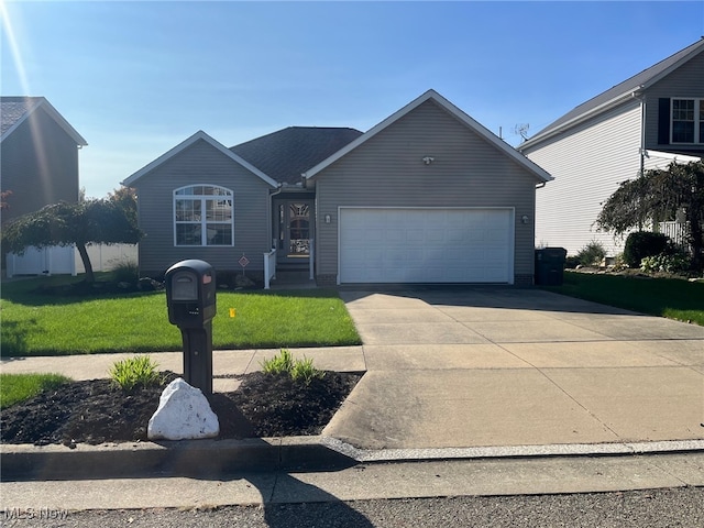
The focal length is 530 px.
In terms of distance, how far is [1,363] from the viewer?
7191 mm

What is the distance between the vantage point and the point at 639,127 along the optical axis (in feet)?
66.0

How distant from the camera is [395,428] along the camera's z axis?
16.2 feet

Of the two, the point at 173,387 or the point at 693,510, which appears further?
the point at 173,387

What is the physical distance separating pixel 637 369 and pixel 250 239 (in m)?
12.3

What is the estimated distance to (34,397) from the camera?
5.52 m

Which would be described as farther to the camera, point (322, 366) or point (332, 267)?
point (332, 267)

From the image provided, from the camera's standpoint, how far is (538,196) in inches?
1131

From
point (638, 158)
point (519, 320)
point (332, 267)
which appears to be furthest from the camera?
point (638, 158)

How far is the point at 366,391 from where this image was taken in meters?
5.84

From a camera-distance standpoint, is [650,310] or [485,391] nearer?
[485,391]

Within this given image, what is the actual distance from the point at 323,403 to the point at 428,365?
6.20 ft

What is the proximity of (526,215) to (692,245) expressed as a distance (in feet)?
21.2

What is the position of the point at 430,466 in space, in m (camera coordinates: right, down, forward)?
(0.63, 1.63, 4.29)

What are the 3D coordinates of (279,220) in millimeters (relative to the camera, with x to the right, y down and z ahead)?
(-2908, -1754, 21516)

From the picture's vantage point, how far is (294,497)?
3.83 m

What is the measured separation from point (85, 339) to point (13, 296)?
23.7 feet

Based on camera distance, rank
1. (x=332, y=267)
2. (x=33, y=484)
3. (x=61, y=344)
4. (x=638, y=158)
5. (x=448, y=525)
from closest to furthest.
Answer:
(x=448, y=525), (x=33, y=484), (x=61, y=344), (x=332, y=267), (x=638, y=158)

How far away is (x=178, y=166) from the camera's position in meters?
16.3

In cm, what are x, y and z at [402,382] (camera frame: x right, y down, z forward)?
(58, 137, 617)

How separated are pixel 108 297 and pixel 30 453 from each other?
31.7 feet

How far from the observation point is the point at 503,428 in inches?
193

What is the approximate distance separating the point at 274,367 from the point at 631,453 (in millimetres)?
3613
